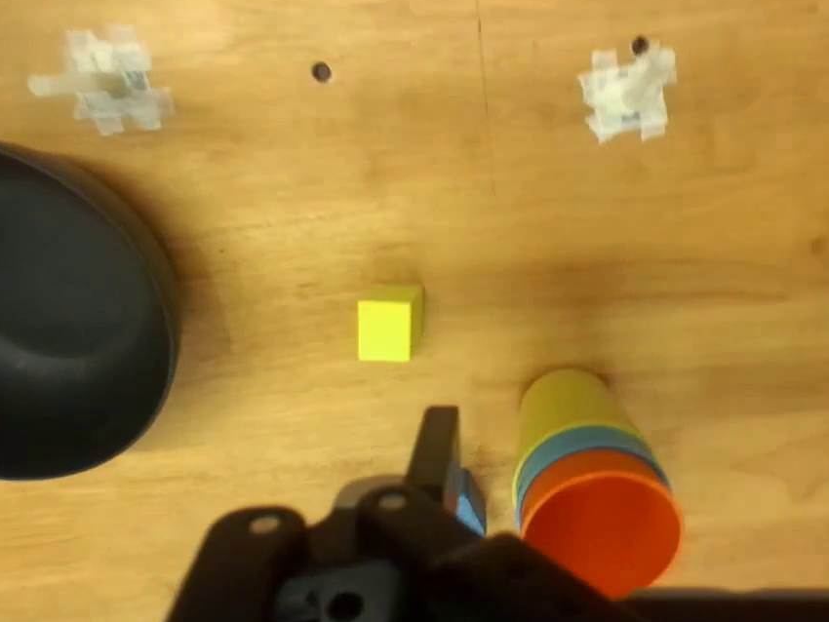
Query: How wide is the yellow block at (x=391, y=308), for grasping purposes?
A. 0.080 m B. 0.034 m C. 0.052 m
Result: B.
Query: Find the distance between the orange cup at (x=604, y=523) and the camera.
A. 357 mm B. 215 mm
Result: A.
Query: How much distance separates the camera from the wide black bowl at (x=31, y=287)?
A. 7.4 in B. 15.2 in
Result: B.
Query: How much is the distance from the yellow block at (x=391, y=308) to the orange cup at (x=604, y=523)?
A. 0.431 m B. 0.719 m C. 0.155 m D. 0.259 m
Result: C.
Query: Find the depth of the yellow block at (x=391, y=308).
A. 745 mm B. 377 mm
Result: B.
